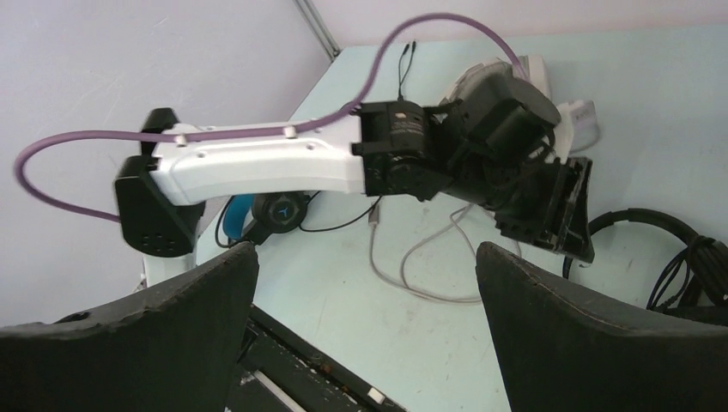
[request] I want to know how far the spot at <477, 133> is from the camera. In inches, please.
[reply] about 11.3 inches
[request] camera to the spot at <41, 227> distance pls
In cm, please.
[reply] about 68.8 centimetres
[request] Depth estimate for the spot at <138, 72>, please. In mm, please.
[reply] about 747 millimetres
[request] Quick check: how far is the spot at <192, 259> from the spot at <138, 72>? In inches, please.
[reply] about 22.1 inches
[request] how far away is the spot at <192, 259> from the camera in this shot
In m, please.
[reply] about 0.391 metres
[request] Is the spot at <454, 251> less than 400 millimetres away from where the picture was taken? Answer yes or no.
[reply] no
